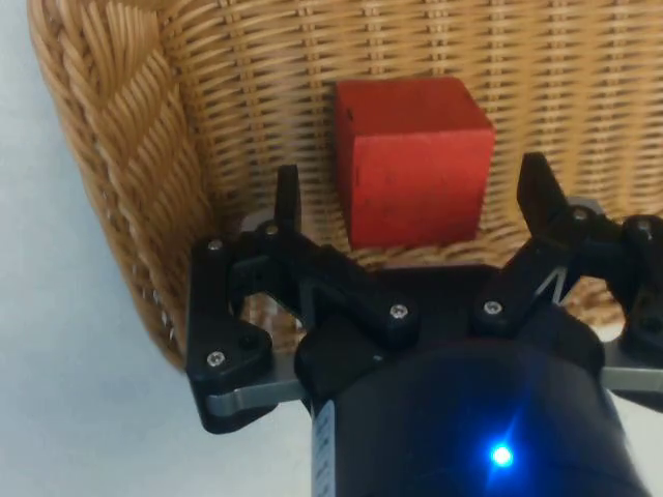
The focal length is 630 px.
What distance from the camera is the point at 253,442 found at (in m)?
0.414

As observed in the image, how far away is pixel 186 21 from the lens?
0.232 m

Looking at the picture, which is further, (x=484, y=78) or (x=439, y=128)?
(x=484, y=78)

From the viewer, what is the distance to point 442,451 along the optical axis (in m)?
0.104

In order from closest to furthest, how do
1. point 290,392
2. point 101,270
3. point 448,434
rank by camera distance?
point 448,434 < point 290,392 < point 101,270

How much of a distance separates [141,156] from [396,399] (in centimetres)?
14.9

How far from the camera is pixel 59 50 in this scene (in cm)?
18.2

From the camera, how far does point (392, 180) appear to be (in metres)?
0.225

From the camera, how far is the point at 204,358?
14.5 cm

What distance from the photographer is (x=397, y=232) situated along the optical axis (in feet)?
0.785

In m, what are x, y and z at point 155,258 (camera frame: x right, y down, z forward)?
(-0.067, -0.001, 0.238)

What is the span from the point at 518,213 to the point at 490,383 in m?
0.210

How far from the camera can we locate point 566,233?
0.553ft

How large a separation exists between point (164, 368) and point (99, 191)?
17.2 cm

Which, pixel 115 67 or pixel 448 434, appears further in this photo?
pixel 115 67

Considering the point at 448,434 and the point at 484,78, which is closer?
the point at 448,434

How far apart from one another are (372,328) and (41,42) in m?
0.125

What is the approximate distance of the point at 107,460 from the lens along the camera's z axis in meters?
0.406

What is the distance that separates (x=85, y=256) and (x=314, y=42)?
0.505ft

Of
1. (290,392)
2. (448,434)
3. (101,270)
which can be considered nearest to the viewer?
(448,434)

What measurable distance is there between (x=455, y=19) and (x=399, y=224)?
0.083 meters

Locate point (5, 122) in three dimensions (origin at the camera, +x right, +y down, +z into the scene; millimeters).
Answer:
(-135, -57, 262)

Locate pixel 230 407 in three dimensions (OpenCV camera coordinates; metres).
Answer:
(-0.024, 0.035, 0.148)
